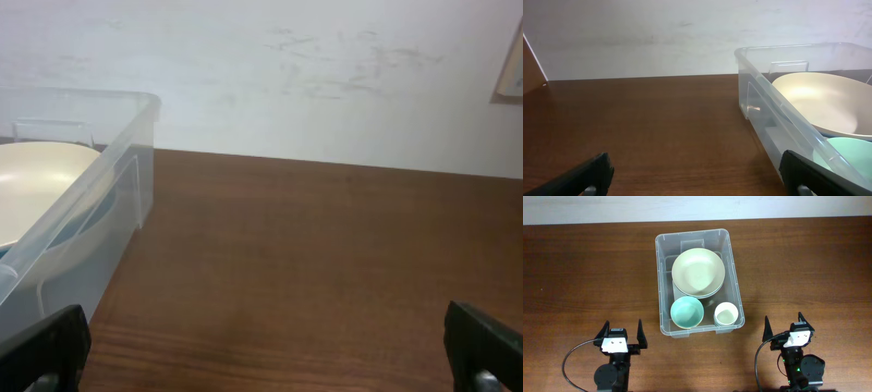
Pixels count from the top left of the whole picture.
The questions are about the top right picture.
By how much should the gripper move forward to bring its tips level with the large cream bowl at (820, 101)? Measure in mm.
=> 274 mm in the pointing direction.
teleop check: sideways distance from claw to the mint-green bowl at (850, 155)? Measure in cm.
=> Close to 20.9 cm right.
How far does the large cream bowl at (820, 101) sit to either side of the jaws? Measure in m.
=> It comes to 0.269 m right.
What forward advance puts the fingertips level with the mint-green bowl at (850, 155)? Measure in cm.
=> 11.1 cm ahead.
